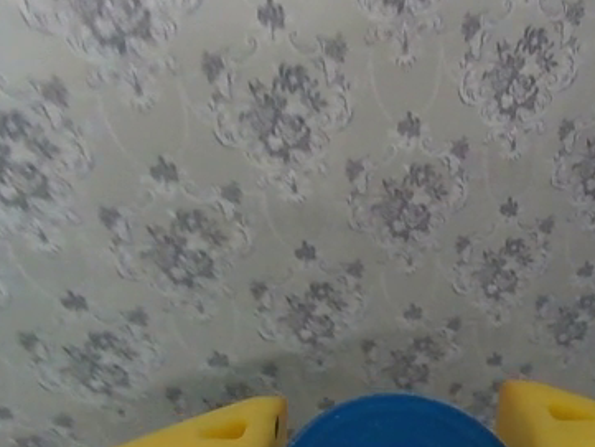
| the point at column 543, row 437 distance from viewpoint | 7 centimetres |
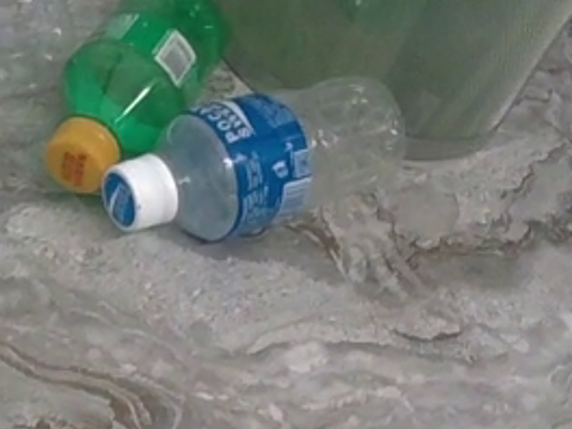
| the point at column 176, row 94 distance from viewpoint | 42 centimetres |
